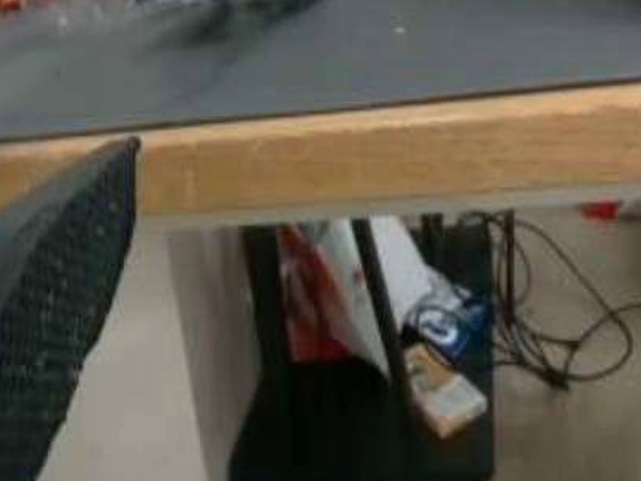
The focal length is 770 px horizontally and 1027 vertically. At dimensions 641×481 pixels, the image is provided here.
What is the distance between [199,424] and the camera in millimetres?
1247

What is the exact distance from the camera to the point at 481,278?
62.55 inches

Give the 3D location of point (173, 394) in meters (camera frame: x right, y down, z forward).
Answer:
(-0.219, 0.174, 1.236)

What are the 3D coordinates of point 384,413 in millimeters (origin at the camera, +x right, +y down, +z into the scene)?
(115, 222, 1359)

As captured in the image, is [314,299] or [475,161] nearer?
[475,161]

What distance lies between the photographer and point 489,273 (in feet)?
5.257

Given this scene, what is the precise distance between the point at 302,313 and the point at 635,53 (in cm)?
121.5

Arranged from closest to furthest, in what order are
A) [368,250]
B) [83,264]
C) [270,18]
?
[83,264], [270,18], [368,250]

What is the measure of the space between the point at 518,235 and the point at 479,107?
5.491ft

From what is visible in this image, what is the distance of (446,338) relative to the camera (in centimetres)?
143.4

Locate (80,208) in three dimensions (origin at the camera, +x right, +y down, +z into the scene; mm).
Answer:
(-31, -3, 104)

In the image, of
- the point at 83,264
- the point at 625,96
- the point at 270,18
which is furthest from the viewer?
the point at 270,18

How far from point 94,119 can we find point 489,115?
0.538 feet

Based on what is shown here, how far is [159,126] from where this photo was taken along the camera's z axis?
311 mm

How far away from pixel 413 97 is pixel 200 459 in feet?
3.420

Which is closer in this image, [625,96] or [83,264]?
[83,264]

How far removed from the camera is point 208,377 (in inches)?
50.58

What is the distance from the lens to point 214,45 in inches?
15.66

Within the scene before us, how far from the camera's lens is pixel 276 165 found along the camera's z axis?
29.1cm

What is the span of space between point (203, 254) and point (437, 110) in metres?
1.009

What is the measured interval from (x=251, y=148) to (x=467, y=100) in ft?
0.267

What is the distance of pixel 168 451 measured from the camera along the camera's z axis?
127.3cm
